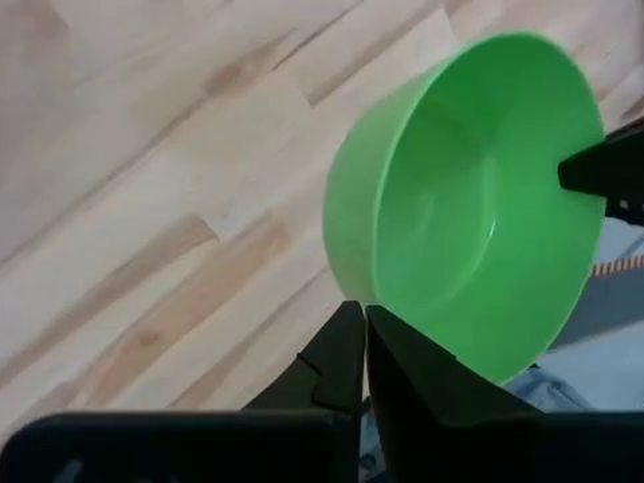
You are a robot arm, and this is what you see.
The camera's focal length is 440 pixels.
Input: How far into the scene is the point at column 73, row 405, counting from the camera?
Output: 356 mm.
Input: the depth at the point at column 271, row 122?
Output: 364 mm.
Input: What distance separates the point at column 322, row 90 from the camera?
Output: 378 mm.
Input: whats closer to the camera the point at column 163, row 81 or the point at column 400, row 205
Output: The point at column 400, row 205.
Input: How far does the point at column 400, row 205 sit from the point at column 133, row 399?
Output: 321 mm.
